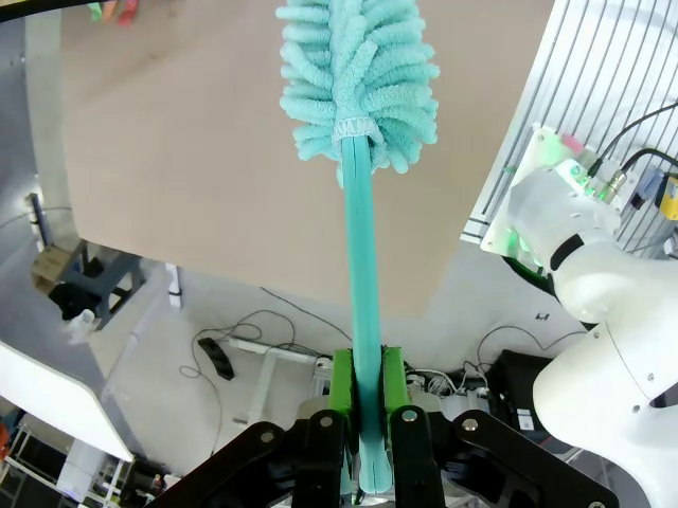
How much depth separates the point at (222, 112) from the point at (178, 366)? 187.3 centimetres.
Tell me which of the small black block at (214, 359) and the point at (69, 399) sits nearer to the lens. The point at (69, 399).
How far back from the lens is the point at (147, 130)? 43.7 centimetres.
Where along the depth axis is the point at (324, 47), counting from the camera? 12.1 centimetres.
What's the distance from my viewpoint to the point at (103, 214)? 52.4 centimetres.
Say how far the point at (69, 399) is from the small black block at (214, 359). 114.5 centimetres.
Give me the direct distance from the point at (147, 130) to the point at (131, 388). 288.5 centimetres.
